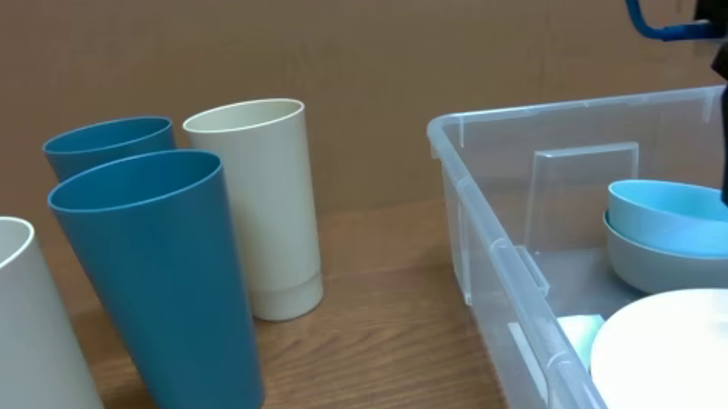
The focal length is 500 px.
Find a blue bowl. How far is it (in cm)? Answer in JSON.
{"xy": [673, 217], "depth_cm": 35.0}
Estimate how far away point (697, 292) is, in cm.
32.6
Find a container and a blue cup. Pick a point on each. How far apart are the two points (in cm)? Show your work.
Container: pixel (533, 159), depth ≈ 43.6 cm
Blue cup: pixel (140, 209), depth ≈ 23.1 cm
Difference across the image ≈ 25.8 cm
Depth difference = 43.6 - 23.1 = 20.5 cm
Distance = √(difference across the image² + depth difference²) = √(25.8² + 20.5²) = 33.0 cm
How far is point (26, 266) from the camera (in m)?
0.200
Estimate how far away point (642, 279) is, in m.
0.379
